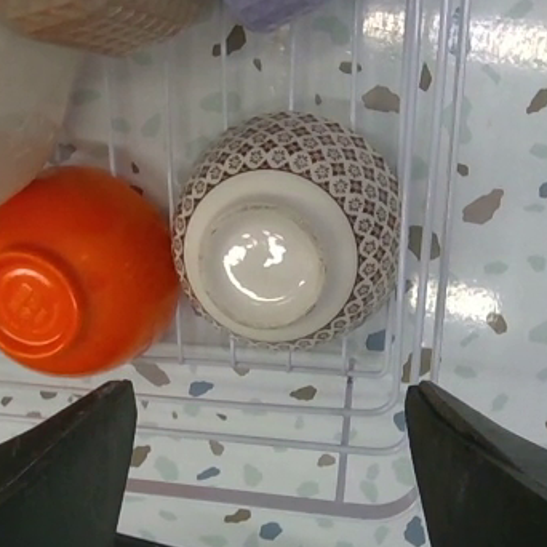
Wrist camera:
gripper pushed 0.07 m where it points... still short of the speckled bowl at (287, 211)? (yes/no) Yes.
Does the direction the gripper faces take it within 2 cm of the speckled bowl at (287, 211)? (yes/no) No.
